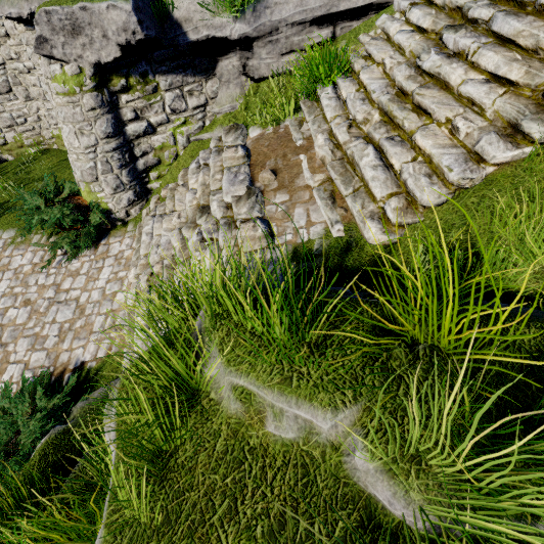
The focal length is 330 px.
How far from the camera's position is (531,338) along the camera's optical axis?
2143mm

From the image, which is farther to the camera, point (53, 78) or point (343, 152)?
point (53, 78)

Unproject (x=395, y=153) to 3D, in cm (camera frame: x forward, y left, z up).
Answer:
(439, -160, 154)

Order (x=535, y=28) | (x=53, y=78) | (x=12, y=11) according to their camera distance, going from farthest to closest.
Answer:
(x=12, y=11) → (x=53, y=78) → (x=535, y=28)

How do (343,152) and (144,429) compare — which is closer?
(144,429)

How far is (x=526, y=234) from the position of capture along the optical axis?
323 cm

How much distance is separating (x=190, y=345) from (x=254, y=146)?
479cm

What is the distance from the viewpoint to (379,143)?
15.2ft

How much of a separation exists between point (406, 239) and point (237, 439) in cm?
307

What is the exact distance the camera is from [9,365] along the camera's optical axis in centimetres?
634

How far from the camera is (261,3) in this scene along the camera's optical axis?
19.7ft

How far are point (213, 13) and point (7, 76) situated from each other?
29.3 ft

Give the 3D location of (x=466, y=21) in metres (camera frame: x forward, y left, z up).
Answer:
(4.79, -2.72, 3.52)

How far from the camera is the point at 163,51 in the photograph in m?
6.78

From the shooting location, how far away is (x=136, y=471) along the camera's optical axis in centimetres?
217

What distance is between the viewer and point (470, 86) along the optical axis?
13.5 ft

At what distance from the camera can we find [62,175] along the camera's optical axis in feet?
33.8

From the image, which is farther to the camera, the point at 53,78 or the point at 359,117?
the point at 53,78

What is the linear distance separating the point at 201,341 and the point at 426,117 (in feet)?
13.7

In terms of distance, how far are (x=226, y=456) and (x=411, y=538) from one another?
1044mm

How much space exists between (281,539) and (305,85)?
263 inches

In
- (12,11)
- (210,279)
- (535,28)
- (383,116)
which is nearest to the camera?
(210,279)

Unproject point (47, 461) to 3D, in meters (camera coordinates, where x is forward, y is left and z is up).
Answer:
(4.04, 2.89, -2.44)
